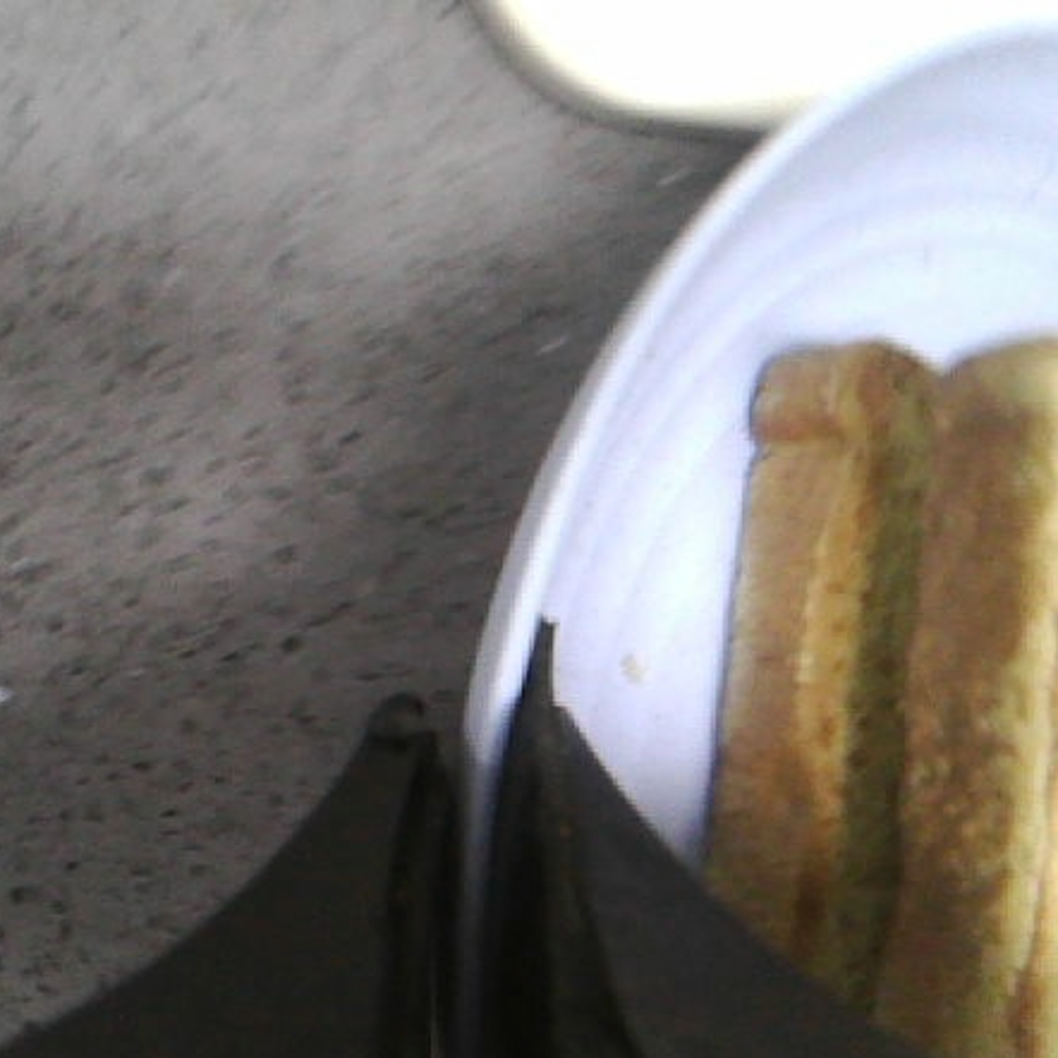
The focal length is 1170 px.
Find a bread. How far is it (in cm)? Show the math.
Pixel: (805, 843)
Edge pixels: (729, 665), (901, 678)
Size in the image = √((901 − 729)² + (678 − 665)²) = 172 px
Real size ≈ 2.4 cm
Depth = focal length × real size / size in the image = 1170 × 2.4 / 172 = 16.3 cm
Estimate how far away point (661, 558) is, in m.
0.169
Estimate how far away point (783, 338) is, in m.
0.178
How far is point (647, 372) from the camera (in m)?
0.159
